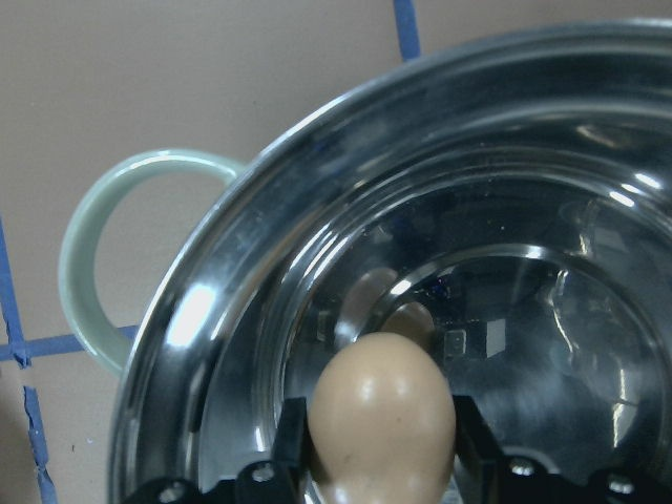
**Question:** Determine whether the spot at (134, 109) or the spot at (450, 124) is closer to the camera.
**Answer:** spot at (450, 124)

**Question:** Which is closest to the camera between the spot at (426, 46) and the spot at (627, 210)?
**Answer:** spot at (627, 210)

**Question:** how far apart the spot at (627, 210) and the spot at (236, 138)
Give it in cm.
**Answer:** 18.0

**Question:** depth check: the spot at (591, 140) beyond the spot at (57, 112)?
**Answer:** nope

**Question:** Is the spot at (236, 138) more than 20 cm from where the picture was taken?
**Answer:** yep

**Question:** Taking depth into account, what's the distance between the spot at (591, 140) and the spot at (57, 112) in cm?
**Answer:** 26.0

